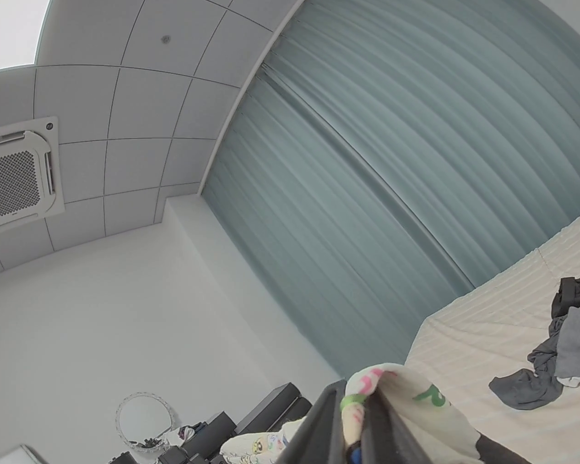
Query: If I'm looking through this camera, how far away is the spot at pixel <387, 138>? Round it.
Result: I'd say 146 centimetres.
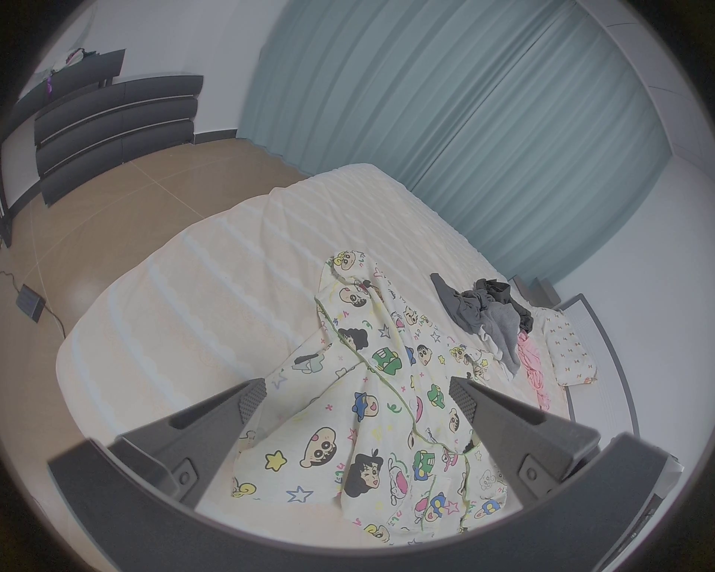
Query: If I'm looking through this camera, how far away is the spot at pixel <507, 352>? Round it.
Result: I'd say 47 centimetres.
